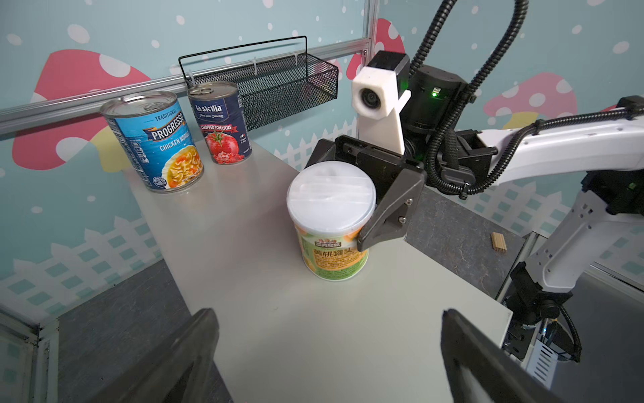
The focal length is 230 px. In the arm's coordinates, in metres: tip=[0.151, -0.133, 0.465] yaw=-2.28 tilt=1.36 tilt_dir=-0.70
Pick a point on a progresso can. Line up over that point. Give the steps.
Progresso can: at (146, 121)
Spot straight below the gripper: (328, 395)
Gap right in the picture ≈ -0.217 m
Gap up in the picture ≈ 0.226 m
Picture right, in the arm's axes = (cos(yaw), sin(yaw)) = (cos(-2.28), sin(-2.28)) = (-0.651, -0.759)
Picture up, in the arm's axes = (-sin(yaw), cos(yaw)) = (0.759, -0.651)
Move = gap right × picture right + gap up × picture up = -0.217 × (-0.651, -0.759) + 0.226 × (0.759, -0.651) = (0.313, 0.018) m
Goal = tip + move = (0.151, -0.133) + (0.313, 0.018) = (0.464, -0.115) m
Distance to move = √(0.313² + 0.018²) = 0.314 m
Lined up before moving (within 0.02 m)? 0.314 ≥ 0.02, so no
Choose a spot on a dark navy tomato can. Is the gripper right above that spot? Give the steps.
Dark navy tomato can: at (215, 101)
Spot straight below the gripper: (328, 395)
Gap right in the picture ≈ -0.156 m
Gap up in the picture ≈ 0.291 m
Picture right, in the arm's axes = (cos(yaw), sin(yaw)) = (cos(-2.28), sin(-2.28)) = (-0.651, -0.759)
Picture up, in the arm's axes = (-sin(yaw), cos(yaw)) = (0.759, -0.651)
Move = gap right × picture right + gap up × picture up = -0.156 × (-0.651, -0.759) + 0.291 × (0.759, -0.651) = (0.322, -0.071) m
Goal = tip + move = (0.151, -0.133) + (0.322, -0.071) = (0.473, -0.204) m
Distance to move = √(0.322² + (-0.071)²) = 0.330 m
Lined up (within 0.02 m)? 0.330 ≥ 0.02, so no
